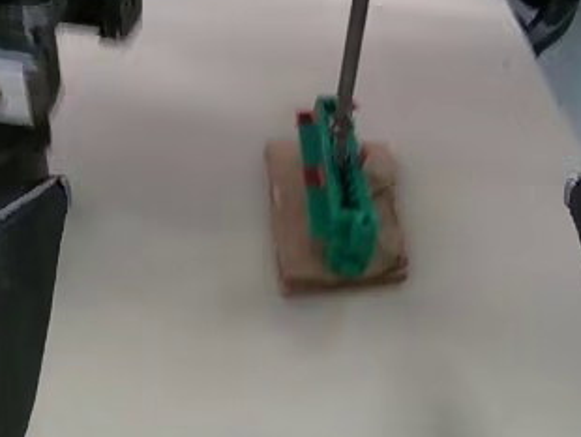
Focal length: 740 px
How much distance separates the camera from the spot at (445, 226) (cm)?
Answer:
16.7 cm
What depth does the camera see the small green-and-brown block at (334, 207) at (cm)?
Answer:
14.5 cm
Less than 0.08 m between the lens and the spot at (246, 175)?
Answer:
no
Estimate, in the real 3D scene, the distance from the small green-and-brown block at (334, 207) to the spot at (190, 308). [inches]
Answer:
1.4 in
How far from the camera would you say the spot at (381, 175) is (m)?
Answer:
0.173 m
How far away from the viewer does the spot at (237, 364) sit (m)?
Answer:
0.137 m
